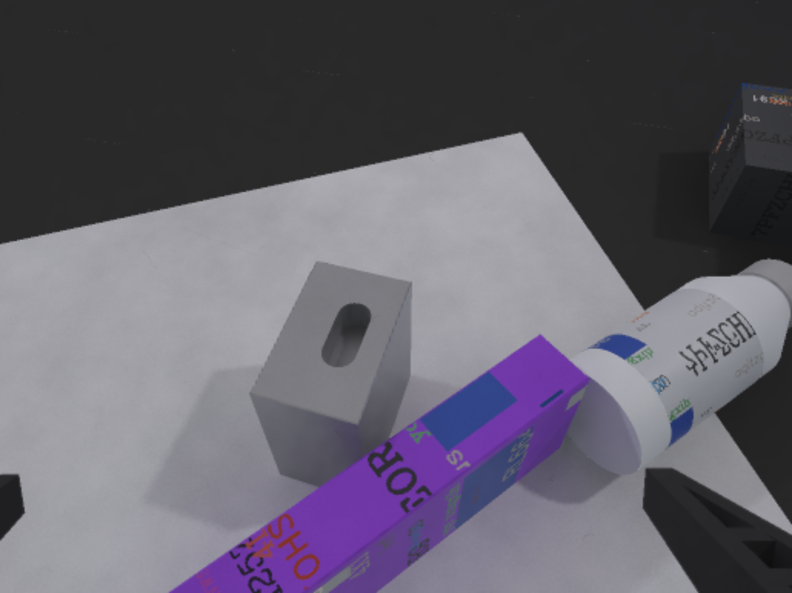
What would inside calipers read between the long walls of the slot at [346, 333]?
~12 mm
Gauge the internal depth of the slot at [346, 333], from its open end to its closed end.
~13 mm
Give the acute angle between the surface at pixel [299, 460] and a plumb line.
~0°
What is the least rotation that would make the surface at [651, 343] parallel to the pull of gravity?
~77°
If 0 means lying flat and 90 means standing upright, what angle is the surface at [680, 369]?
~21°
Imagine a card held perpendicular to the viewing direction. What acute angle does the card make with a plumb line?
~52°
